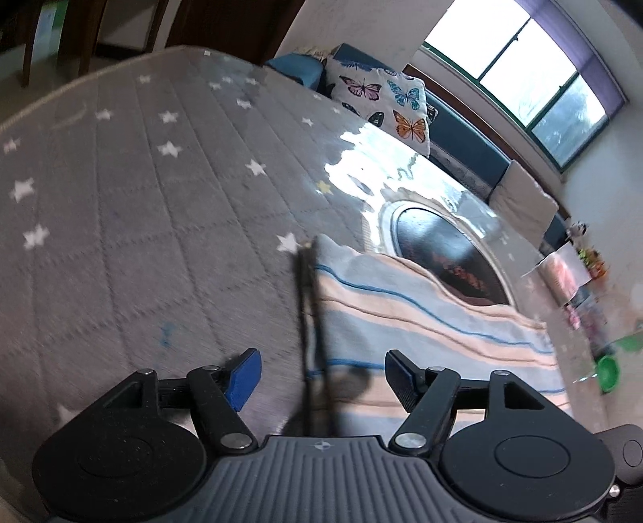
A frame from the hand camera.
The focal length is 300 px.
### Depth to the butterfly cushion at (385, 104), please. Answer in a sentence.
The camera depth at the butterfly cushion at (385, 104) is 1.34 m.

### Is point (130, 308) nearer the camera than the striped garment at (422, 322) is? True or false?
true

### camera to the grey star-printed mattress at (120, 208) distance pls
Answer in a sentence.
The depth of the grey star-printed mattress at (120, 208) is 0.18 m.

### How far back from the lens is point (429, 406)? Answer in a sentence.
From where the picture was taken, point (429, 406) is about 0.07 m away.

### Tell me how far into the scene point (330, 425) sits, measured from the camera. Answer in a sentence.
Measured from the camera, point (330, 425) is 0.16 m away.

